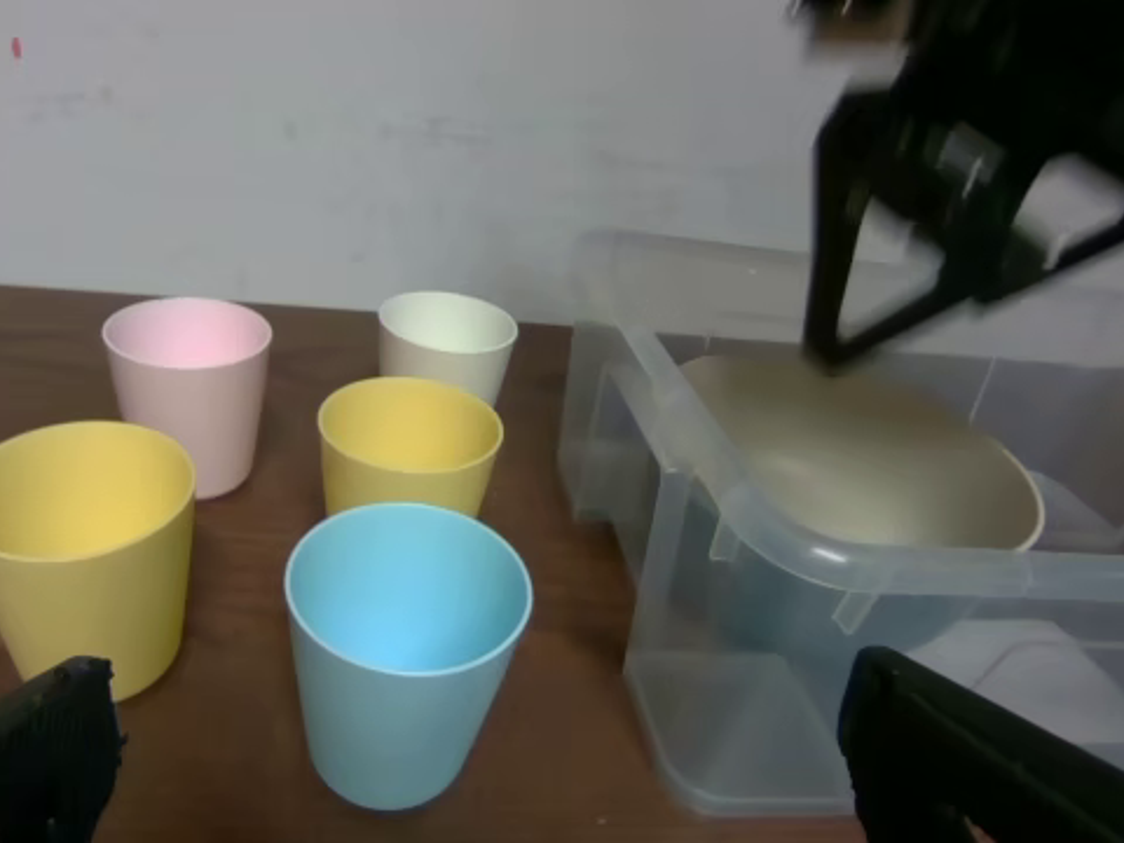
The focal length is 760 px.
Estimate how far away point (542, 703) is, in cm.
30.5
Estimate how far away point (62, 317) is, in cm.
53.3
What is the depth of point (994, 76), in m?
0.19
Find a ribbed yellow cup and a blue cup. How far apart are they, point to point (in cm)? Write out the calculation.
Ribbed yellow cup: at (71, 502), depth: about 29.2 cm
Blue cup: at (408, 584), depth: about 27.6 cm
Difference in the image plane: about 13.5 cm
Depth difference = 29.2 - 27.6 = 1.6 cm
Straight-line distance = sqrt(difference in the image plane^2 + depth difference^2) = sqrt(13.5^2 + 1.6^2) = 13.6 cm
